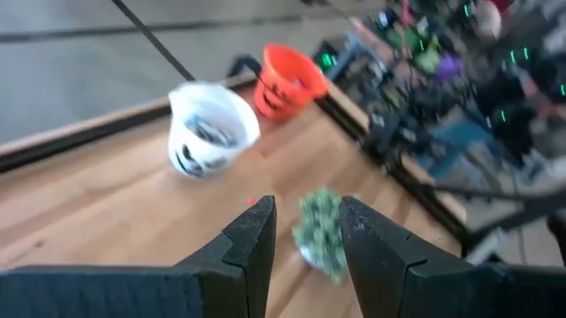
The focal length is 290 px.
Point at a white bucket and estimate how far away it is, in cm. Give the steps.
Pixel: (215, 124)
Edges: (214, 84), (214, 174)
Size in pixels = 174 − 84 = 90 px
Actual size ≈ 16.3 cm
Depth = focal length × actual size / size in pixels = 290 × 16.3 / 90 = 52.5 cm
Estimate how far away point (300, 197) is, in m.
0.624
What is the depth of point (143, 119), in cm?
53.4
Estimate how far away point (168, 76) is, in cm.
190.5
